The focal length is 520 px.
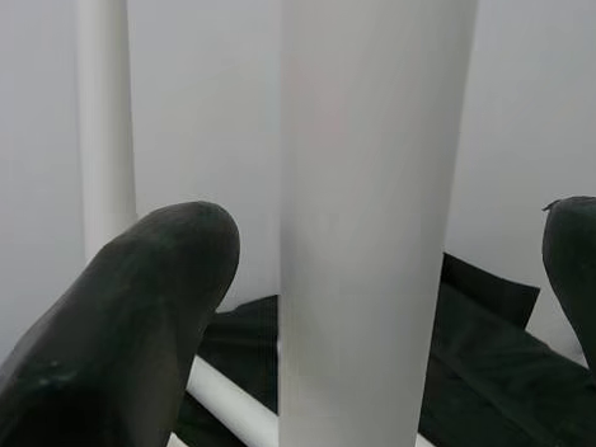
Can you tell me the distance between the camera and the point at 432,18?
81 mm

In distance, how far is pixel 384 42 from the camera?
8.1cm

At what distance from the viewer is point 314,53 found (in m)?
0.086

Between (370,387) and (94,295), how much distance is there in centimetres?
5.9

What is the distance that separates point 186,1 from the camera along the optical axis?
1.462ft

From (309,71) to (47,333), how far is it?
55mm

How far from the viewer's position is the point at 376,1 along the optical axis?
79 millimetres

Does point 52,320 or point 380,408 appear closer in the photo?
point 52,320

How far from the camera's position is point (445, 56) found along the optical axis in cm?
8.4

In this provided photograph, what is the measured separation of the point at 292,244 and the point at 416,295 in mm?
26

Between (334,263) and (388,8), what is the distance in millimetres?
45

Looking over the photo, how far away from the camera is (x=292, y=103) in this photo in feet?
0.302

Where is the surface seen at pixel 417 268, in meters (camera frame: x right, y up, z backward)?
(0.023, -0.009, -0.097)

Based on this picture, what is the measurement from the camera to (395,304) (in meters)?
0.097

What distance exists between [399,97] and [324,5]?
1.9cm

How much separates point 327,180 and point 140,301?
39 millimetres

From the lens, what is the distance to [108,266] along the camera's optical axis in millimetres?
70

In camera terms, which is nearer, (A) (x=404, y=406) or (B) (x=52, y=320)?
(B) (x=52, y=320)

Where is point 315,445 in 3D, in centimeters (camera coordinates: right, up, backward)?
(0.4, -4.6, -10.9)

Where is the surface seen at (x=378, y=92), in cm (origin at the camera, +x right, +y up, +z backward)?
(1.3, 2.2, -8.4)
